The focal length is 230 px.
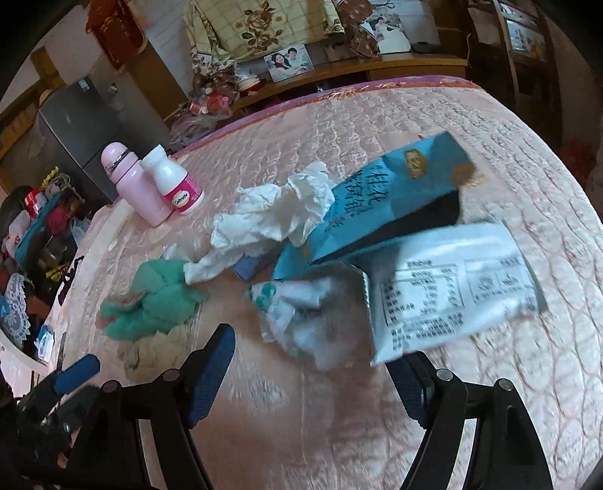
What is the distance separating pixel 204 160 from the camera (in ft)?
1.42

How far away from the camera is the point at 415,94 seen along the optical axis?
287 mm

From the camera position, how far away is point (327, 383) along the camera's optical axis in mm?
119

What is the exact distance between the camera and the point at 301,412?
0.372 ft

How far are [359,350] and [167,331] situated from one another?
149 millimetres

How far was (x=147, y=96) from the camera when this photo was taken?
1171 millimetres

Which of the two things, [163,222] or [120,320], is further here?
[163,222]

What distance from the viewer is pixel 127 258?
1.073 ft

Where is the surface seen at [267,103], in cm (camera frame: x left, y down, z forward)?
(20.9, -96.0, 110.0)

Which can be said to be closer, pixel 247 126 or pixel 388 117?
pixel 388 117

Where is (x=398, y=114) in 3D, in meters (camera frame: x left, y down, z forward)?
(-0.135, -0.217, 0.258)

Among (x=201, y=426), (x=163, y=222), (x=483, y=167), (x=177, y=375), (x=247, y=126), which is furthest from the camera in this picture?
(x=247, y=126)

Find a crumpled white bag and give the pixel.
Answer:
(301, 317)

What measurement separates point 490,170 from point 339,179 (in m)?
0.15

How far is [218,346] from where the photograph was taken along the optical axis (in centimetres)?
9.1

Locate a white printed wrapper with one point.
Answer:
(451,287)

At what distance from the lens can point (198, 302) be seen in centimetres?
17.8

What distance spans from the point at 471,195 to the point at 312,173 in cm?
14.0

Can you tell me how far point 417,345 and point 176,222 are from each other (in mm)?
340

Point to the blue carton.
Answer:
(395, 192)
